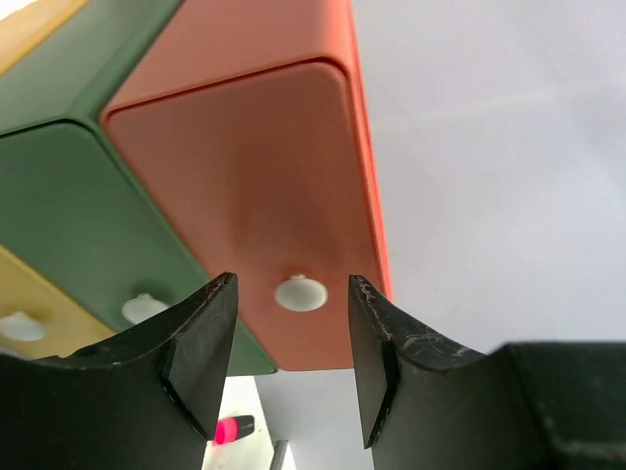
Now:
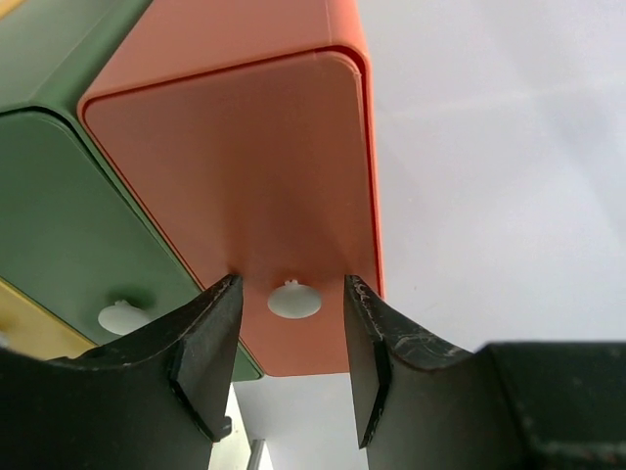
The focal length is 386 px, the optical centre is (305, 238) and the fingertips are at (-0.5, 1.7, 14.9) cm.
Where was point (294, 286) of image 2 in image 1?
[300, 280]
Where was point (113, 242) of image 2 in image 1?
[135, 239]
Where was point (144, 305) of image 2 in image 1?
[164, 297]
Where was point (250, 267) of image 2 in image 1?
[257, 262]
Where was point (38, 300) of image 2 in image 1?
[71, 293]
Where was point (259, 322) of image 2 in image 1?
[269, 315]
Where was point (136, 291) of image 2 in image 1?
[157, 284]
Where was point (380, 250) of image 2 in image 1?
[382, 247]
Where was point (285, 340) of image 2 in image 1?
[296, 330]
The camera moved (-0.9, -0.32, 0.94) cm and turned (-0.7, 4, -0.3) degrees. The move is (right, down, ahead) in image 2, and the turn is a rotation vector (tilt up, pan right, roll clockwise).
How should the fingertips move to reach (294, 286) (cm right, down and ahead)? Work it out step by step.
In image 1: (300, 280)
Lens distortion: small
Corrected for the turn = (300, 280) rotated by (0.7, -4, 0.3) degrees = (273, 275)
Disparity in x = 273 − 294 = -21 px
Pixels from centre = 273 − 305 = -32 px
Depth = (focal length × move right − pixels from centre × move ahead) ÷ disparity = (386 × (-0.9) − (-32) × 0.94) ÷ (-21) = (-347.4 − (-30.08)) ÷ (-21) = -317.32 ÷ (-21) = 15.1 cm
Right of the camera = (x − centre x) × depth ÷ focal length = (294 − 305) × 15.1 ÷ 386 = -0.4 cm
Down from the camera = (y − centre y) × depth ÷ focal length = (286 − 238) × 15.1 ÷ 386 = 1.9 cm
From the fingertips = (right, down, depth) − fingertips = (-0.4, 1.9, 15.1) − (-0.5, 1.7, 14.9) = (0.1, 0.2, 0.2) cm
Would the fingertips close on that exact spot? yes
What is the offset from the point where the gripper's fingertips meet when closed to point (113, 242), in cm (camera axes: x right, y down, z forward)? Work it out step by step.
In image 1: (135, 239)
Lens distortion: small, but the shift is too small to rely on once the turn is undone
Depth ≈ 13.0 cm
Right of the camera = (x − centre x) × depth ÷ focal length = (113 − 305) × 13.0 ÷ 386 = -6.5 cm
Down from the camera = (y − centre y) × depth ÷ focal length = (242 − 238) × 13.0 ÷ 386 = 0.1 cm
From the fingertips = (right, down, depth) − fingertips = (-6.5, 0.1, 13.0) − (-0.5, 1.7, 14.9) = (-6.0, -1.6, -1.9) cm
Would the fingertips close on that exact spot? no
